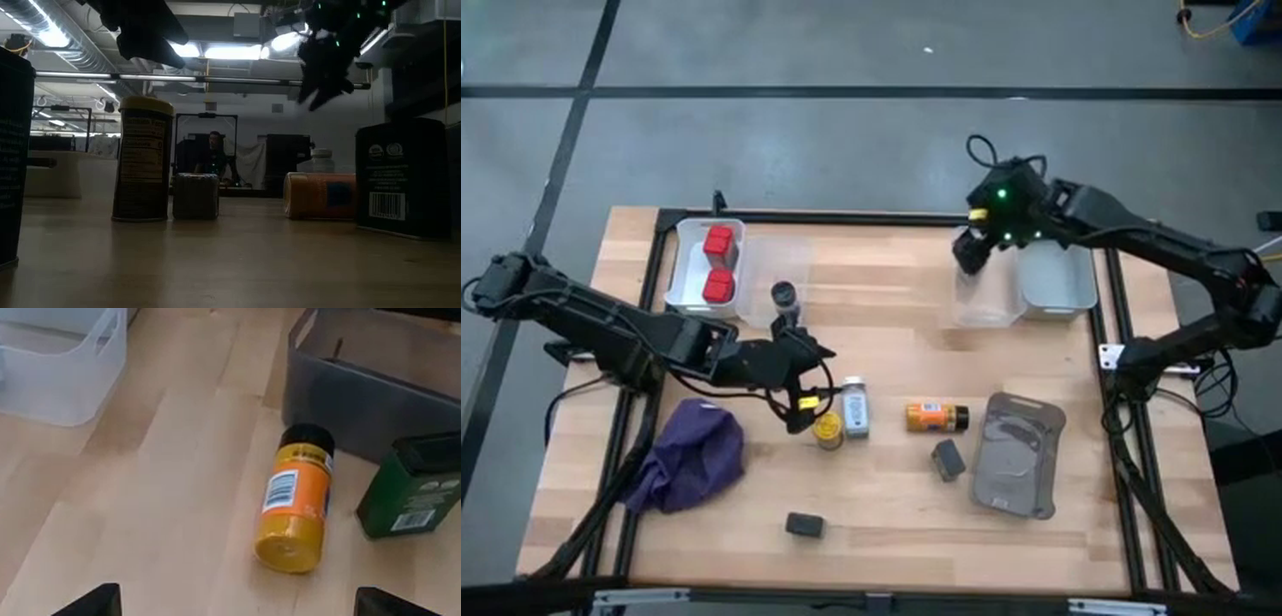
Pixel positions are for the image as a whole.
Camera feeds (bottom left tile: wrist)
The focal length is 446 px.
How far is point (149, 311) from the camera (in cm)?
52.6
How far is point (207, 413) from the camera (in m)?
0.429
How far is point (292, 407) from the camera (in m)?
0.396
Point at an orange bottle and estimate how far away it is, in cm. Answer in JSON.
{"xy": [292, 516], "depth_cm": 30.4}
